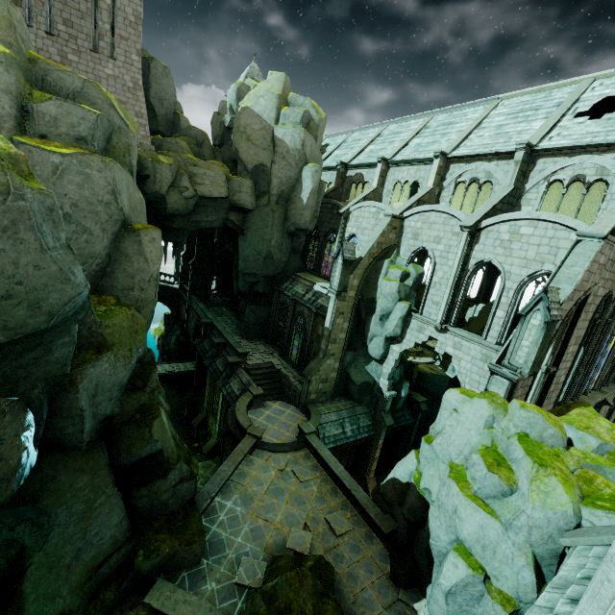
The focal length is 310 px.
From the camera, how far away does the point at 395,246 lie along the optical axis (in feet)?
74.9

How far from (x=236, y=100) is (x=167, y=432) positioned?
114ft

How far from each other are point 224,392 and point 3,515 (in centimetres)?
1642

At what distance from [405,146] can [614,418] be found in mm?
32760

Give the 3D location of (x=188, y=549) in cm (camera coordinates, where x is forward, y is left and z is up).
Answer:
(1190, 459, -935)

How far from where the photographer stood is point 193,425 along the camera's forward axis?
30.4 m

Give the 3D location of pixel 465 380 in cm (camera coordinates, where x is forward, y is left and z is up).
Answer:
(1845, -949, -435)

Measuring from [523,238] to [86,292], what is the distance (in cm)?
1928

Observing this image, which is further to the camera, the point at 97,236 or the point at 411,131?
the point at 411,131

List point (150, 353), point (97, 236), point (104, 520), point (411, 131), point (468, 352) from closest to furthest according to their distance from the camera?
point (104, 520)
point (97, 236)
point (150, 353)
point (468, 352)
point (411, 131)

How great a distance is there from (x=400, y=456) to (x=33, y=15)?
133 ft

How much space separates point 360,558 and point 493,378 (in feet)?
32.3

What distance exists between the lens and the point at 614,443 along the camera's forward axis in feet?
38.4

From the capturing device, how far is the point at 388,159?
91.5 feet

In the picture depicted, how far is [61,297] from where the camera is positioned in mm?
7164

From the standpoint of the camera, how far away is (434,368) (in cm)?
3125

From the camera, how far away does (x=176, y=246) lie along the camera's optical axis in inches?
1044

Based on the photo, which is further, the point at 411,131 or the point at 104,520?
the point at 411,131

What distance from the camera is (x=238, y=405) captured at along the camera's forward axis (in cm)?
2150

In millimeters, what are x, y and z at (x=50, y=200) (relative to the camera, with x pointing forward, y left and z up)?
(6648, 5558, 2317)

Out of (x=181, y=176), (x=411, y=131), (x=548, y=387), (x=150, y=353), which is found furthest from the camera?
(x=411, y=131)

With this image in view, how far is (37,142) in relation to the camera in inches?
434

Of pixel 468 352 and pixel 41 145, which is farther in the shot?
pixel 468 352
